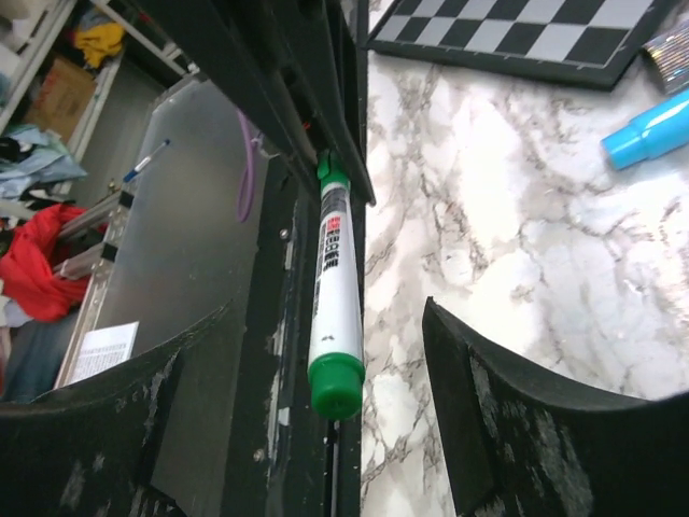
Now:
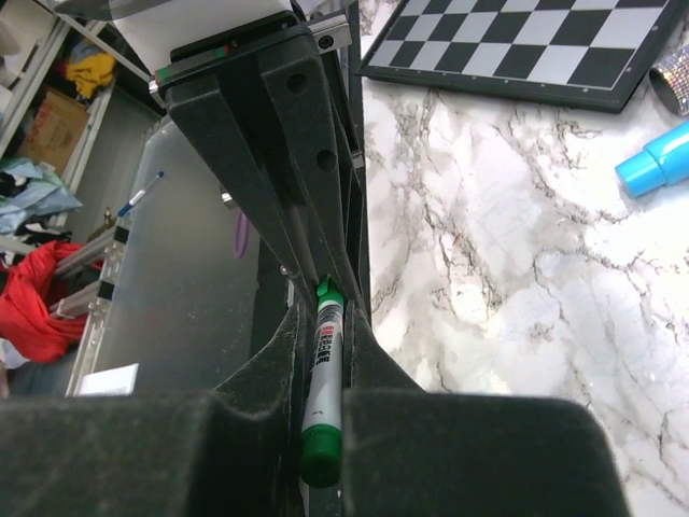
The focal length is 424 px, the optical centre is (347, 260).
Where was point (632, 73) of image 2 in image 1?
[625, 52]
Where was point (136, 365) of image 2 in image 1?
[136, 323]
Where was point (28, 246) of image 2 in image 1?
[32, 211]
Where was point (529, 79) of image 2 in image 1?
[527, 56]
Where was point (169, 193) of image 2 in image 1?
[175, 160]
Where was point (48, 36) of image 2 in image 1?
[58, 2]
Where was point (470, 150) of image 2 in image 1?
[468, 123]
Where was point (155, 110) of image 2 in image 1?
[162, 83]
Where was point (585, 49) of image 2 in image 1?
[583, 27]
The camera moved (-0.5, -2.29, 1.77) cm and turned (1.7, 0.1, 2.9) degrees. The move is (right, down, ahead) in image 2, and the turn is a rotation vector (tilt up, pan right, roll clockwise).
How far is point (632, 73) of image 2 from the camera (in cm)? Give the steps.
Same point in image 1: (625, 52)
Lens distortion: small
Without the rotation = (625, 52) rotated by (-1.7, -0.1, -2.9) degrees = (610, 54)
Shift in x = 610 - 632 = -22 px
Pixels from centre = 610 - 347 = 263 px
Depth = (focal length · move right - pixels from centre · move ahead) / shift = (424 · (-0.5) - 263 · 1.77) / (-22) = (-212 - 465.51) / (-22) = -677.51 / (-22) = 30.8 cm
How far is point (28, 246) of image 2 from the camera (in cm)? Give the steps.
Same point in image 1: (32, 211)
Lens distortion: small
Without the rotation = (32, 211) rotated by (-1.7, -0.1, -2.9) degrees = (30, 240)
Shift in y = 240 - 246 = -6 px, too small to triangulate
Estimated depth ≈ 171.3 cm
